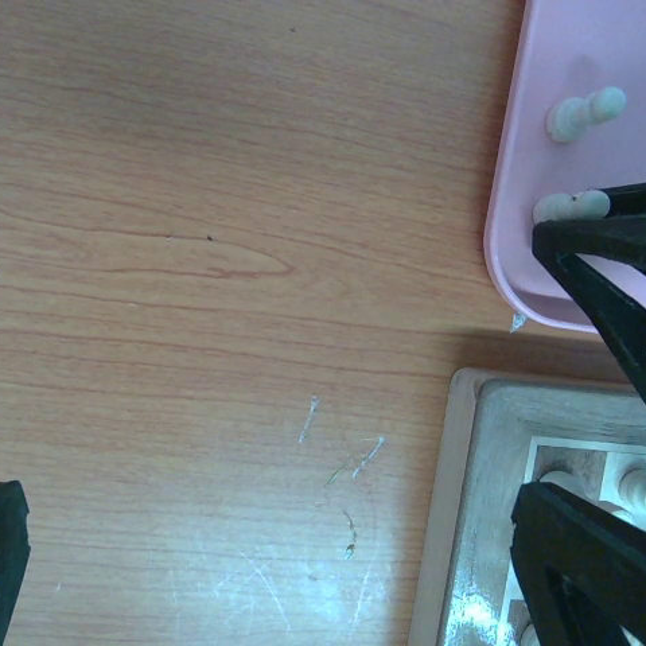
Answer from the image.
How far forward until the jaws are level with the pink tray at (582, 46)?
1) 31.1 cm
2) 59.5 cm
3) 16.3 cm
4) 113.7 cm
3
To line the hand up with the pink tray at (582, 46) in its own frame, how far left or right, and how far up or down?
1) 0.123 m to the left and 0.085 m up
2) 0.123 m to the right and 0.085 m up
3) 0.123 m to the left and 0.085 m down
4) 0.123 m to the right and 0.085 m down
2
